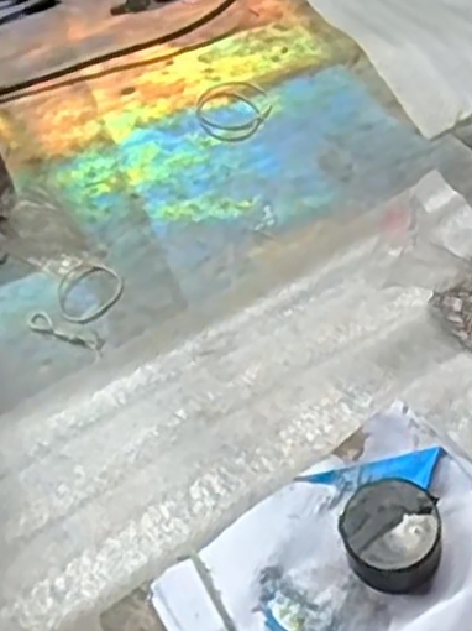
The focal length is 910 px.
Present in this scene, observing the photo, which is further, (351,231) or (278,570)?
(351,231)

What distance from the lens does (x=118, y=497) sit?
1.464ft

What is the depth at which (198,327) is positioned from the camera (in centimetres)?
50.5

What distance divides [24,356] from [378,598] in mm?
251

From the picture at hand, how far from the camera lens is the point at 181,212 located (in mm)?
574

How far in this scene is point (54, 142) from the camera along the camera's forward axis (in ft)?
2.087

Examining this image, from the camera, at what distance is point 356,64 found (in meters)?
0.634

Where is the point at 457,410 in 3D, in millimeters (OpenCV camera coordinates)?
(111, 47, 455)

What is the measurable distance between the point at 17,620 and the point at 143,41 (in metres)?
0.435

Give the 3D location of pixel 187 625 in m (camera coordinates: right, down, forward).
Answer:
(-0.018, 0.119, 0.374)

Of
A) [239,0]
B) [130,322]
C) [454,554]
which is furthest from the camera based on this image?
[239,0]

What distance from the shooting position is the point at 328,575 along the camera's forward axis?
37.4cm

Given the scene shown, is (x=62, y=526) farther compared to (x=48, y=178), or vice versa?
(x=48, y=178)

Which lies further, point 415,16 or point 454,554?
point 415,16

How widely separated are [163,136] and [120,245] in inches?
3.90

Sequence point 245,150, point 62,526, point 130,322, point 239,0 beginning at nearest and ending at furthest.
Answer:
point 62,526 → point 130,322 → point 245,150 → point 239,0

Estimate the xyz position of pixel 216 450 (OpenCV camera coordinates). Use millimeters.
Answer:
(-9, 64, 453)

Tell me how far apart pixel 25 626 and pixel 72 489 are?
0.205 feet

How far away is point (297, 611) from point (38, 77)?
46.8 cm

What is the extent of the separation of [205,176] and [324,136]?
8.4 cm

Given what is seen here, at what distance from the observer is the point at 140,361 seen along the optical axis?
492mm

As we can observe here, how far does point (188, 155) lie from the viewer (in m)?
0.603

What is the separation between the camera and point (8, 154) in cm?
64.0
